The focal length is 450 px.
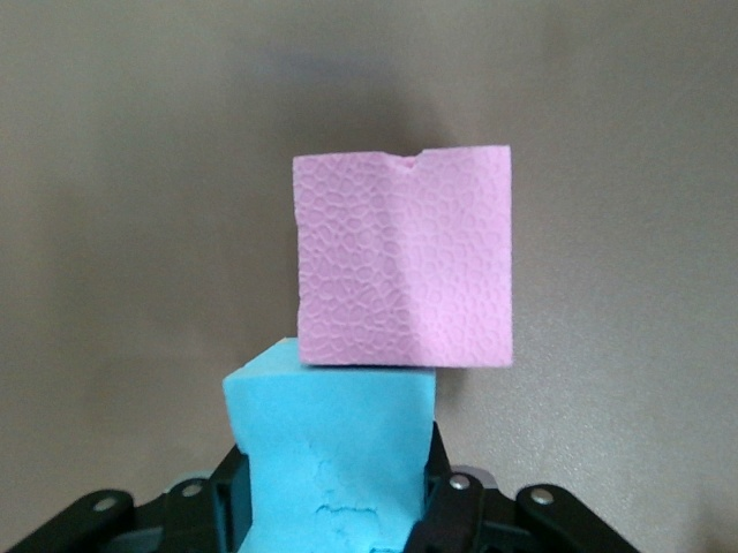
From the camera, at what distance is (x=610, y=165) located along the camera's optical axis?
17.2 cm

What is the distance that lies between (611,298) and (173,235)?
182 mm

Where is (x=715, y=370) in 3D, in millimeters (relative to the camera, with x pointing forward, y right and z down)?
(168, 131, 35)

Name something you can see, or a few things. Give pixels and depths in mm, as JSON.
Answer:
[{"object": "pink block", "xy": [404, 259], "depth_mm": 120}, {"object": "cyan block", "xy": [336, 451], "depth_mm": 125}]

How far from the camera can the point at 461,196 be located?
0.118 metres

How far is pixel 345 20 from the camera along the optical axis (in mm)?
183

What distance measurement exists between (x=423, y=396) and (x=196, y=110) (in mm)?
155

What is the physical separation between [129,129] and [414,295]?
157 mm

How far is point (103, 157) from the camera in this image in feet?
0.645

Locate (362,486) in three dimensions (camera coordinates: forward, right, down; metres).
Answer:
(0.125, -0.003, 0.059)

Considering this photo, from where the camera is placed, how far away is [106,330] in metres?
0.197

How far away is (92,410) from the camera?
0.199m

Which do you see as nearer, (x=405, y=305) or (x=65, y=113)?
(x=405, y=305)

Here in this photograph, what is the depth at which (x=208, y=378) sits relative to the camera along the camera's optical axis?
19.2cm

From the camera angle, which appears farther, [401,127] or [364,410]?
[401,127]

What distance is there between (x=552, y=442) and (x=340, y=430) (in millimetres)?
98

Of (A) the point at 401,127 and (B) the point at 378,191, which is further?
(A) the point at 401,127

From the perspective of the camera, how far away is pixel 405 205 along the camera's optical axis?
0.120 metres
